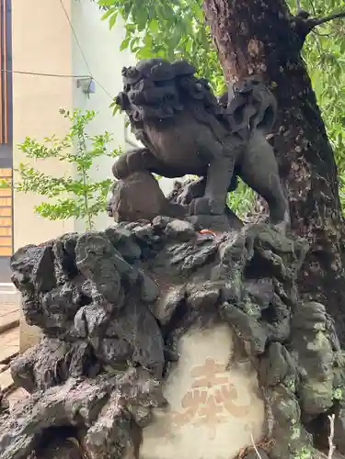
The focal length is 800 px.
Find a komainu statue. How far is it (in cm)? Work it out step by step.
Pixel: (201, 134)
Edge pixels: (123, 81), (287, 204)
Span in the image = √((287 - 123)² + (204 - 81)²) = 205 px
True span ≈ 84.0 cm
Distance from the camera = focal length × true span / span in the image = 800 × 84.0 / 205 = 327.8 cm
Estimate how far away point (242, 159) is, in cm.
335.9
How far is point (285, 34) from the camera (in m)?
4.181
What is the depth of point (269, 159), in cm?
339.2
